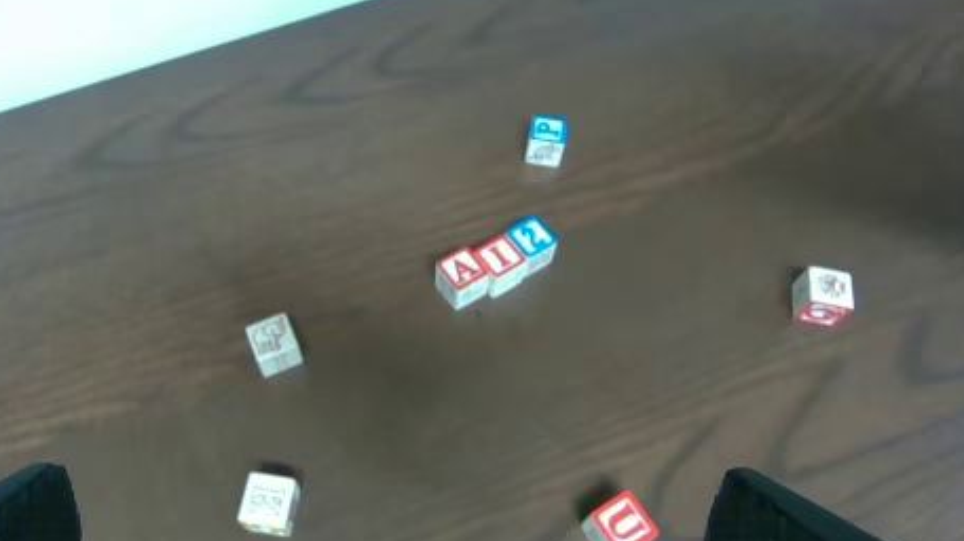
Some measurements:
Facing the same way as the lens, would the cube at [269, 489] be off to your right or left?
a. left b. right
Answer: a
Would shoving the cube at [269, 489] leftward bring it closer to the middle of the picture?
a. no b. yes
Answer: a
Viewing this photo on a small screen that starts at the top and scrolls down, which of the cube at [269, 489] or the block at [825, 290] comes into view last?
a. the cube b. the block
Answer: a
